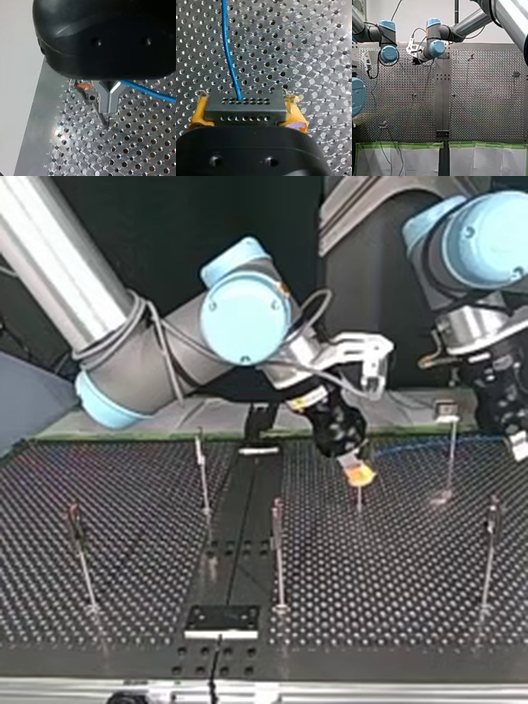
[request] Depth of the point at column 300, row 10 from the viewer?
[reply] around 0.336 m
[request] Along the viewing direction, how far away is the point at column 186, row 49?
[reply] around 0.356 m
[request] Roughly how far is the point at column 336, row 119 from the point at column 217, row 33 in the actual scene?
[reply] around 0.224 m
